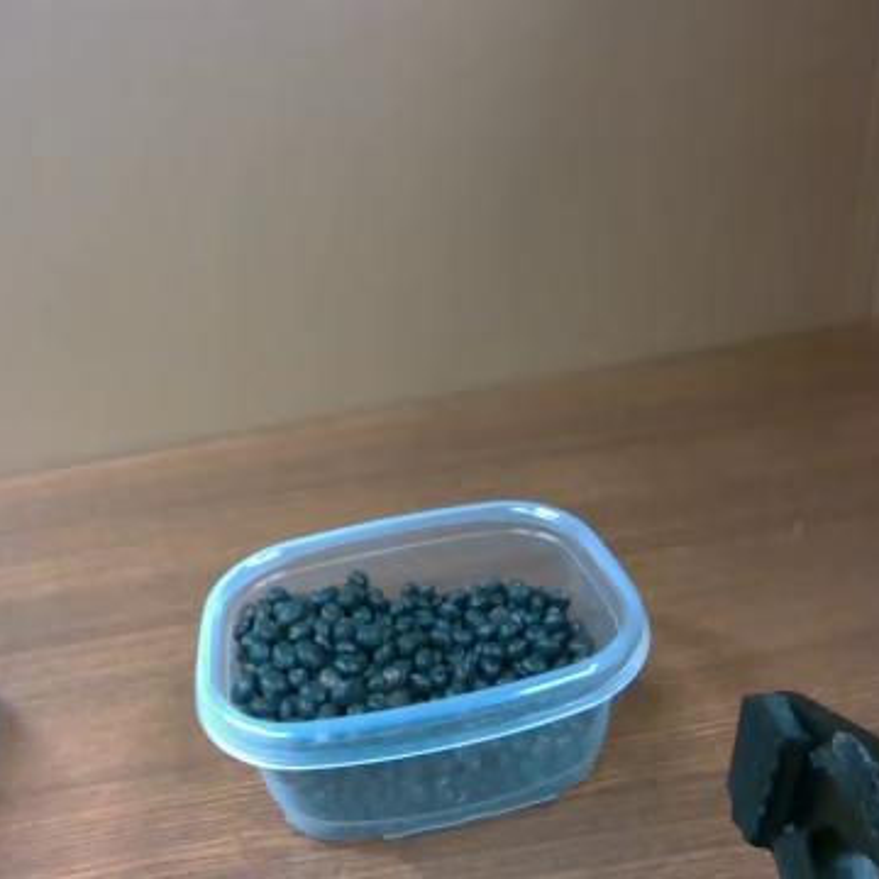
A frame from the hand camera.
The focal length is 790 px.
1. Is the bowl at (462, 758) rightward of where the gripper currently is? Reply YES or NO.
YES
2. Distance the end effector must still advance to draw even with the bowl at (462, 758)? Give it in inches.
4.8
